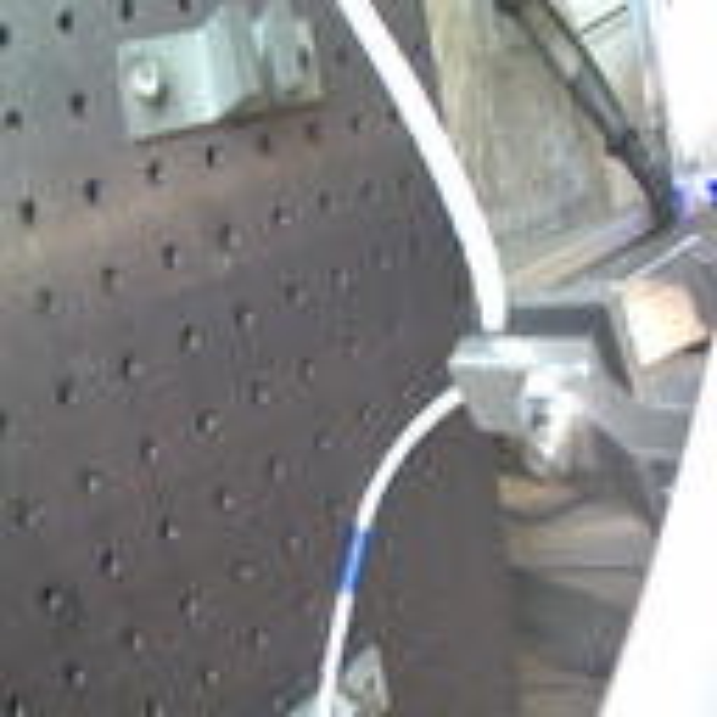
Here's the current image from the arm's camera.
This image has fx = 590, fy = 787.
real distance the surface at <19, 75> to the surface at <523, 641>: 83.8 centimeters.
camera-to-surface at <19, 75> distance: 17.8 centimeters.
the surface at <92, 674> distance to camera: 19.8 centimeters.
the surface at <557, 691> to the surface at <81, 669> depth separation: 60.8 centimeters.
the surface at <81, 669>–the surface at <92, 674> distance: 0.5 centimeters.
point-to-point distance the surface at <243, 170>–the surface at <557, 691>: 80.2 centimeters.
